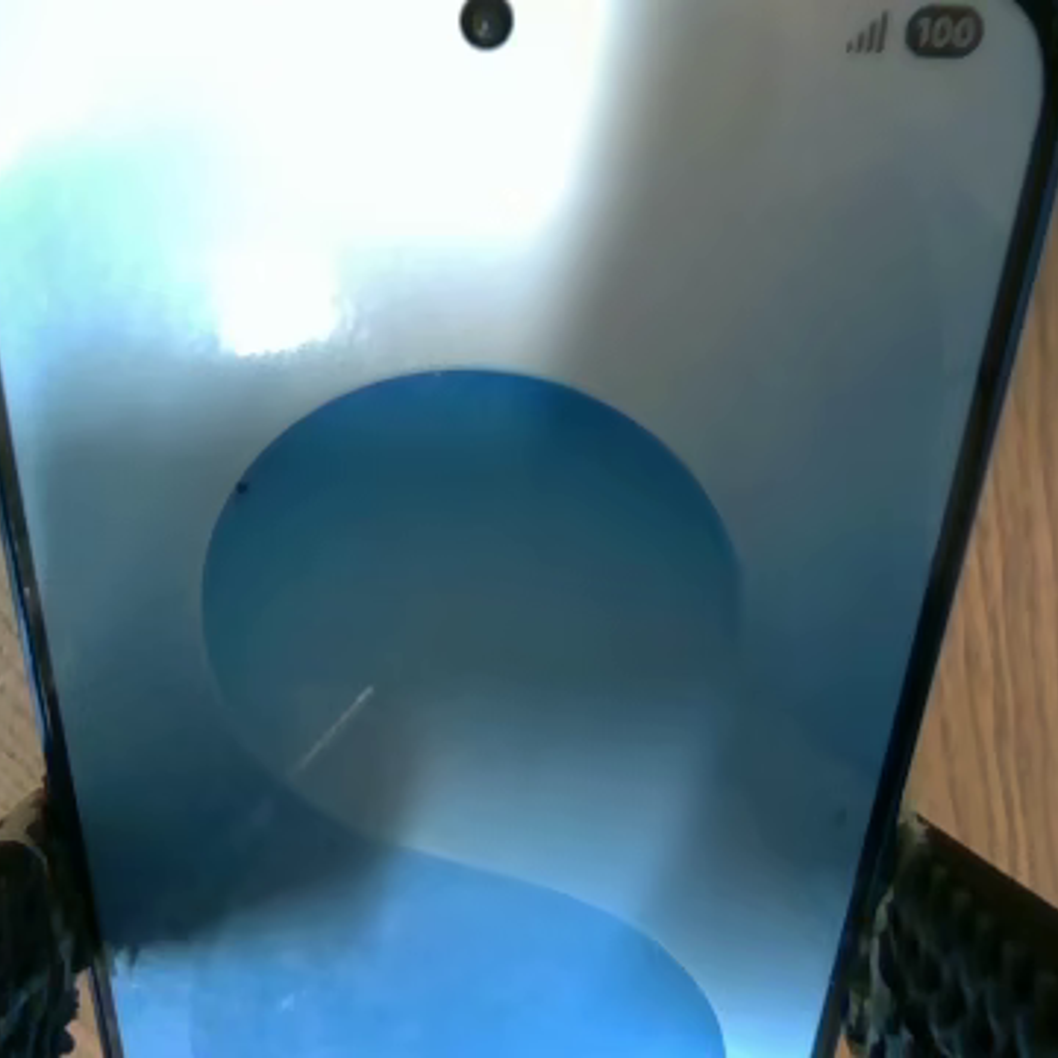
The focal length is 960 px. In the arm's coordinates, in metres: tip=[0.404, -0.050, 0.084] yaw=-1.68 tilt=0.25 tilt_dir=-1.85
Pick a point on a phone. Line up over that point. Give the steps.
Phone: at (492, 298)
Going straight down, the gripper lands at: (468, 867)
Error right in the image ~ 0.002 m
Error up in the image ~ 0.058 m
Image right, in the arm's axes = (cos(yaw), sin(yaw)) = (cos(-1.68), sin(-1.68)) = (-0.109, -0.994)
Image up, in the arm's axes = (-sin(yaw), cos(yaw)) = (0.994, -0.109)
Move = error right * image right + error up * image up = 0.002 * (-0.109, -0.994) + 0.058 * (0.994, -0.109) = (0.057, -0.008) m
Target = tip + move = (0.404, -0.050) + (0.057, -0.008) = (0.461, -0.058) m
Length of the move = sqrt(0.057**2 + (-0.008)**2) = 0.058 m
Lined up before moving (within 0.02 m)? 0.058 >= 0.02, so no
